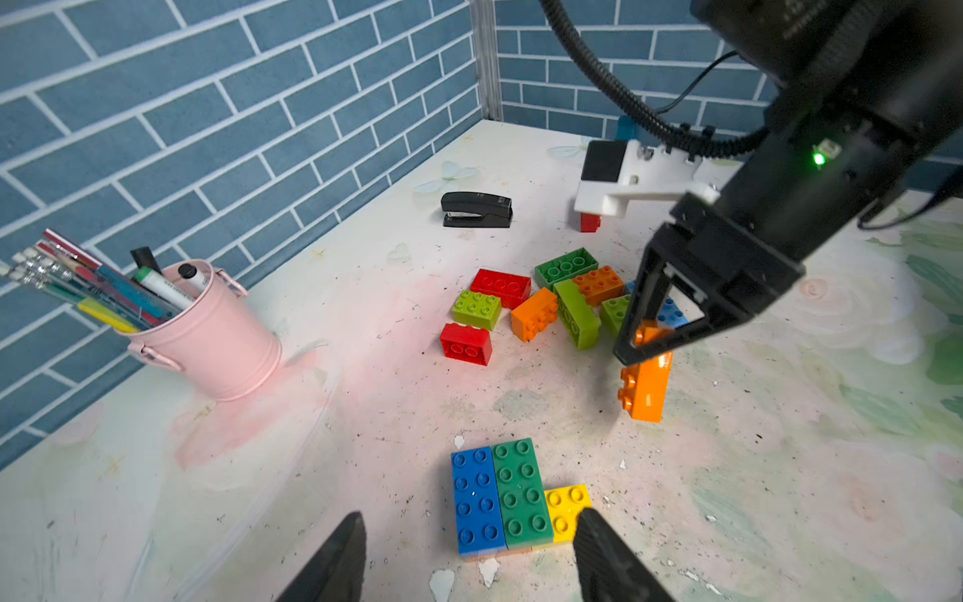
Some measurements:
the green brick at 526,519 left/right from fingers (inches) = 1.5 right
